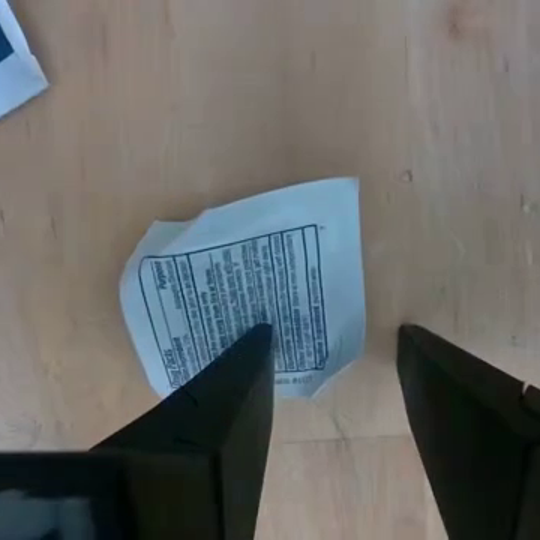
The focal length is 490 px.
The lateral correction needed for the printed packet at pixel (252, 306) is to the left.
